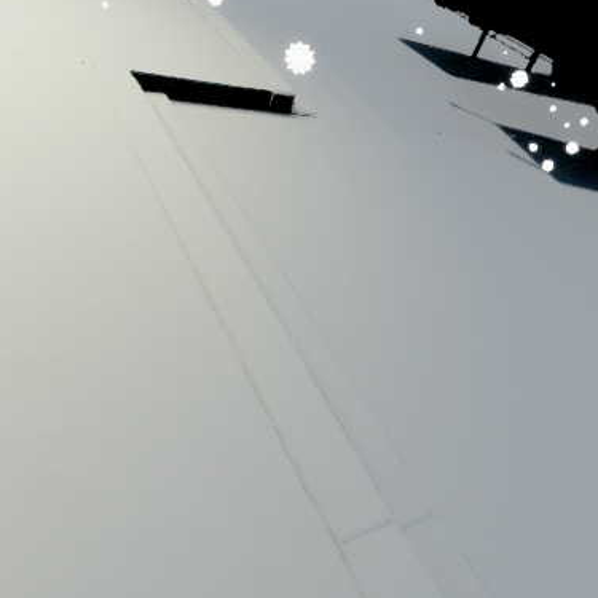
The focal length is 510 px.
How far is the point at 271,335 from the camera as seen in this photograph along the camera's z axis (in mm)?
2977

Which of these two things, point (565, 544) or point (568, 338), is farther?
point (568, 338)

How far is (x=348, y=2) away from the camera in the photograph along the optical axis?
14.4 m

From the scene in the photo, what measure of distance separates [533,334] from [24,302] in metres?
3.84

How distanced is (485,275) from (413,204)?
121 centimetres

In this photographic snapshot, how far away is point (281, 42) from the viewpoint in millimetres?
8972

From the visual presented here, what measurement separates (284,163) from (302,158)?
1.02 ft

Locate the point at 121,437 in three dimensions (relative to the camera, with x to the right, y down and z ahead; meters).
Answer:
(-0.76, 0.60, 2.28)

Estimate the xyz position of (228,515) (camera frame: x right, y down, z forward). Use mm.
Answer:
(-283, 901, 2148)

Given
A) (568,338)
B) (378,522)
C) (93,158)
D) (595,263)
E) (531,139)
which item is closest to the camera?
(378,522)

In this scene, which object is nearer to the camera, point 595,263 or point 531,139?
point 595,263

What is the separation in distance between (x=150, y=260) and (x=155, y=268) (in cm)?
8

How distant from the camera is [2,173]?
3435 mm

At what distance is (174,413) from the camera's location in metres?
2.44

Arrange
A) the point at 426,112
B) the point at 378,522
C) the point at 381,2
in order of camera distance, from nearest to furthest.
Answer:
the point at 378,522
the point at 426,112
the point at 381,2

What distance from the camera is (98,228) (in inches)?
130

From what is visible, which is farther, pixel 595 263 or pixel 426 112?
pixel 426 112

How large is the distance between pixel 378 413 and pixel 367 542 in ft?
3.44

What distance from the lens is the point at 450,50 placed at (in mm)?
13842

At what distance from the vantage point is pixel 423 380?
3.51 meters

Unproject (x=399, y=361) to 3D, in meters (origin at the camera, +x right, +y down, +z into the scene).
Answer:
(0.73, 0.44, 3.60)

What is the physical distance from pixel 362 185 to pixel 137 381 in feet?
12.4

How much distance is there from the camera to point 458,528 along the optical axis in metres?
2.70
